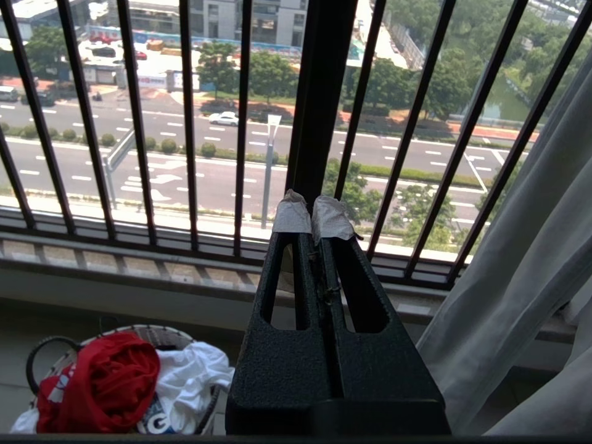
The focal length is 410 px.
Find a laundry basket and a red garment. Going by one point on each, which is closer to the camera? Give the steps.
Laundry basket: pixel (168, 338), depth ≈ 96.0 cm
Red garment: pixel (94, 398), depth ≈ 70.9 cm
Compare the depths: 70.9 < 96.0
Closer: red garment
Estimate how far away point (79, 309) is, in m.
1.32
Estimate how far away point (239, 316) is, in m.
1.23
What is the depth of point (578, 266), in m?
0.28
